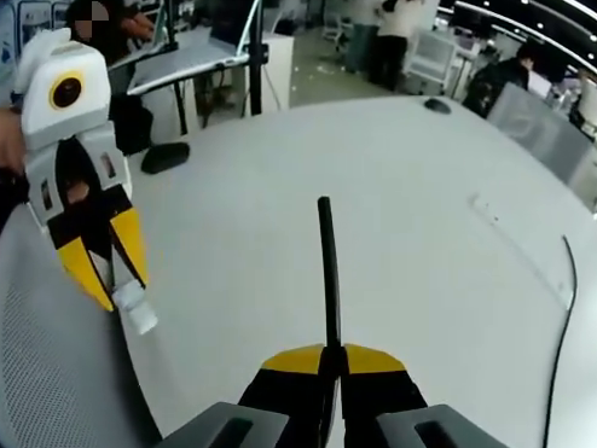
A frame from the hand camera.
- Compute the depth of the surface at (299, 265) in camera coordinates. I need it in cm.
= 30.7
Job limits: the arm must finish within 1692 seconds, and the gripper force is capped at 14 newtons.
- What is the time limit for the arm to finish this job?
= 1692 seconds
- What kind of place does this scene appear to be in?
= It is an indoor office or lab workspace with desks, chairs and people.
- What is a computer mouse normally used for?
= Moving a pointer and clicking on a computer
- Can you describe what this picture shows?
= A gripper with yellow-and-black fingers holds a thin black strip over a white table, while another robot gripper at the left holds a small whitish object and people are in the background.
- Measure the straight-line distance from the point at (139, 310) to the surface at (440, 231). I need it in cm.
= 39.1
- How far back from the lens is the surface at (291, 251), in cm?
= 31.9
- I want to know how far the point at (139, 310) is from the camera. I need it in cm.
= 12.1
